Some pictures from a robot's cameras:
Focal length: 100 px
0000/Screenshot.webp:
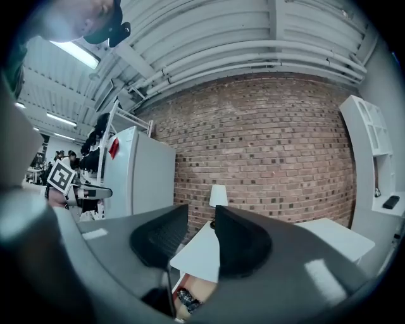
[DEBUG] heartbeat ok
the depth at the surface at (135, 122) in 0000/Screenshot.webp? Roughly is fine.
1.12 meters
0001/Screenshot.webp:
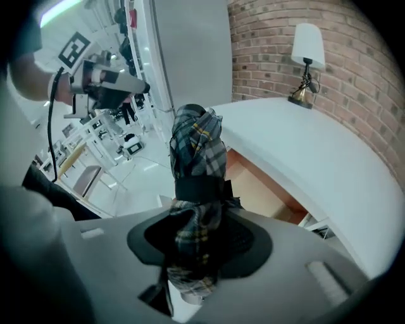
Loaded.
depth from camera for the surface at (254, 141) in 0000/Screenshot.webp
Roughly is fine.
0.83 meters
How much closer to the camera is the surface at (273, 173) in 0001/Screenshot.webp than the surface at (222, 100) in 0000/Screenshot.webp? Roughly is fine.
0.88 meters
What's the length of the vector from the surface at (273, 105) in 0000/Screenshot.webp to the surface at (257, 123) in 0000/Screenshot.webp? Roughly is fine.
0.30 meters
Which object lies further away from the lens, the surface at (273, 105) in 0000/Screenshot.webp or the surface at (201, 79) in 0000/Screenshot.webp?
The surface at (201, 79) in 0000/Screenshot.webp
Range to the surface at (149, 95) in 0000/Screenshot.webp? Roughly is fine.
1.32 meters
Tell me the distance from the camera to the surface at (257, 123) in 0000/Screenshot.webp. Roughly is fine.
0.83 meters
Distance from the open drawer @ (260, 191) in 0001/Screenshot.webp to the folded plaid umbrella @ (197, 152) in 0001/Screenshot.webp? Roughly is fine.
0.29 meters
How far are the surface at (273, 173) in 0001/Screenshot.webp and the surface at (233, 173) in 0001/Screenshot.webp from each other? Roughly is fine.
0.22 meters
